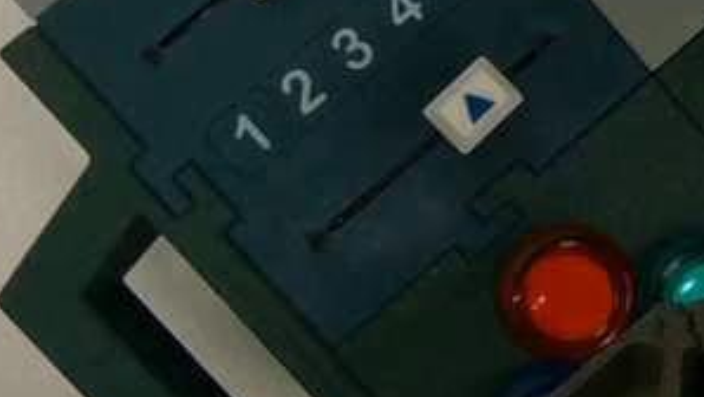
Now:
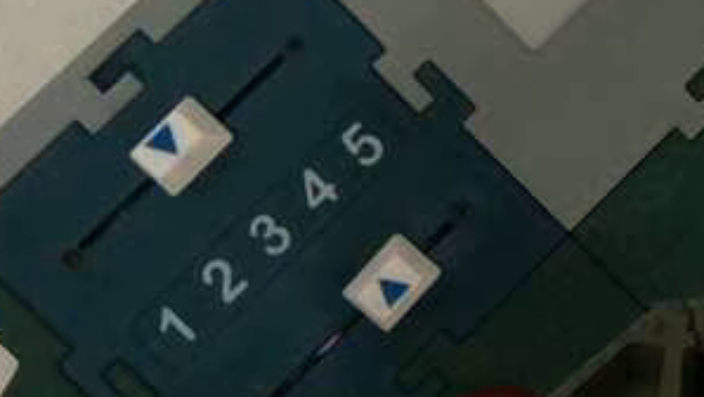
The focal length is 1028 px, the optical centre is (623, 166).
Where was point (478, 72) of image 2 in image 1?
out of view
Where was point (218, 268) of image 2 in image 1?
[298, 78]
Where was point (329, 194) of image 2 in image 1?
[415, 13]
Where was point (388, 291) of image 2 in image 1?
[473, 106]
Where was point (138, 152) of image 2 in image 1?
out of view
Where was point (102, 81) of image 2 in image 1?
out of view
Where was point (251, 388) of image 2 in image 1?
[323, 203]
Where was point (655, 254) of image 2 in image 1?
out of view
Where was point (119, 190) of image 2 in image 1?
out of view
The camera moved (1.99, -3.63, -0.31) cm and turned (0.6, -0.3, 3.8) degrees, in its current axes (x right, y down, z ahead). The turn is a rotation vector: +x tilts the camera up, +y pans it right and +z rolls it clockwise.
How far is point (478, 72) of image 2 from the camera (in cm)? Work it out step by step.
Same point in image 1: out of view, so can't triangulate
Depth ≈ 24.8 cm
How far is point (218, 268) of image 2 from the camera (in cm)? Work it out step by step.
Same point in image 1: (298, 78)
Lens distortion: small
With the camera's turn undone = (298, 78) rotated by (-0.6, 0.3, -3.8) degrees = (299, 110)
Shift in y = 110 - 268 = -158 px
Pixels from centre = 110 - 166 = -56 px
Depth = (focal length * move down - pixels from centre * move ahead) / shift = (1028 * (-3.63) - (-56) * (-0.31)) / (-158) = (-3731.64 - 17.36) / (-158) = -3749 / (-158) = 23.7 cm
